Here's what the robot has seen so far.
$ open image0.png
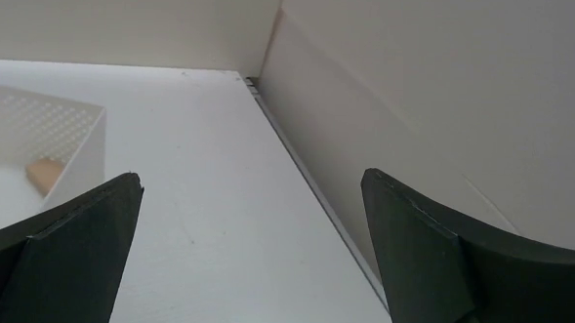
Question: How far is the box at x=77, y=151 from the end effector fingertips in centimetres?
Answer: 25.3 cm

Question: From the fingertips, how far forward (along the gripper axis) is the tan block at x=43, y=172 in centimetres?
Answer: 15.0 cm

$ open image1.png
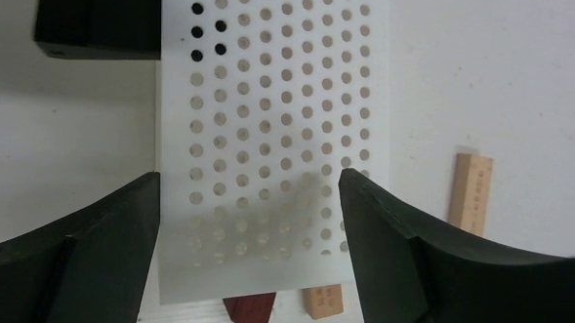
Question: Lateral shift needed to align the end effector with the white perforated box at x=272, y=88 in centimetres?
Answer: right 0.9 cm

